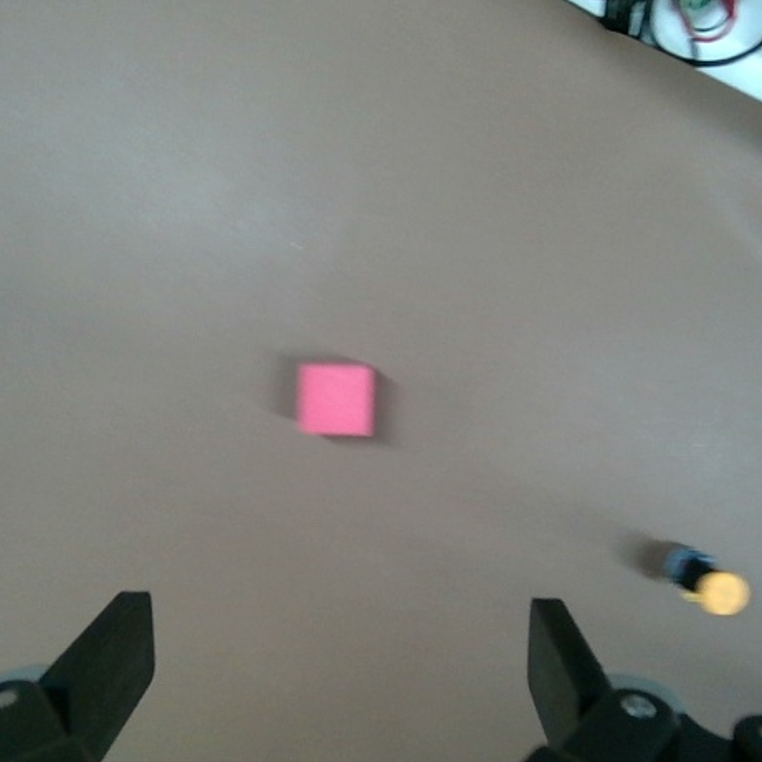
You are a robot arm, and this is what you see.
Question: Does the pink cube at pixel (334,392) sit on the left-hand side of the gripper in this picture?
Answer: yes

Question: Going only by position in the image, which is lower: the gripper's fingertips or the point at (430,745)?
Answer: The point at (430,745) is lower in the image.

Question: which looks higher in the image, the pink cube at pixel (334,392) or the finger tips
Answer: In the image, the pink cube at pixel (334,392) appears higher than the finger tips.

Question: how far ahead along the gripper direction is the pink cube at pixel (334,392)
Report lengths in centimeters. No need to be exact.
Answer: I'd say 41 cm.

